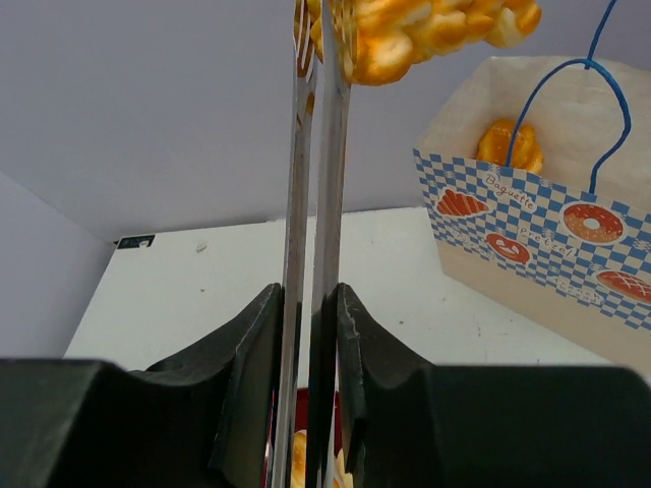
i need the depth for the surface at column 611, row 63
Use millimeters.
roughly 402 mm
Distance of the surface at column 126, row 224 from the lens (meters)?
roughly 0.929 m
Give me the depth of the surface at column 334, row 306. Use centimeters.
roughly 13.1 cm
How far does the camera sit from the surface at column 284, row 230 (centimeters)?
roughly 81.3 cm
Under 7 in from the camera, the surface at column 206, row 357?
yes
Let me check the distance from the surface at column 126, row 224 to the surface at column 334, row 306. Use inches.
roughly 36.6 in
